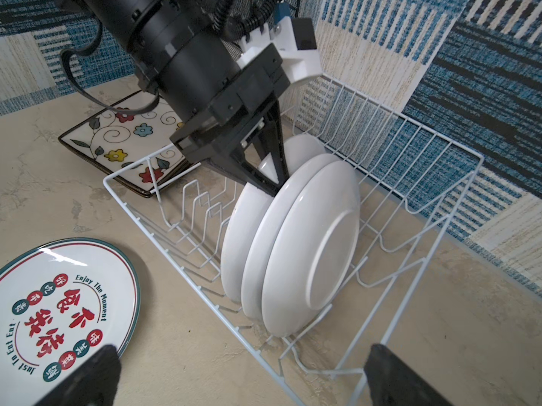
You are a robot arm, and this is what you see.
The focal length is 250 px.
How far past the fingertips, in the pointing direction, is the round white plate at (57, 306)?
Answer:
18.4 centimetres.
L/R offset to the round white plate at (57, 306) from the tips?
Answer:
Left 24.4 centimetres.
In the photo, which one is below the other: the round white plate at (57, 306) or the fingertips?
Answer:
The fingertips.
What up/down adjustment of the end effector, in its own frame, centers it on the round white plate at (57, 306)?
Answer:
Down 15.5 centimetres.
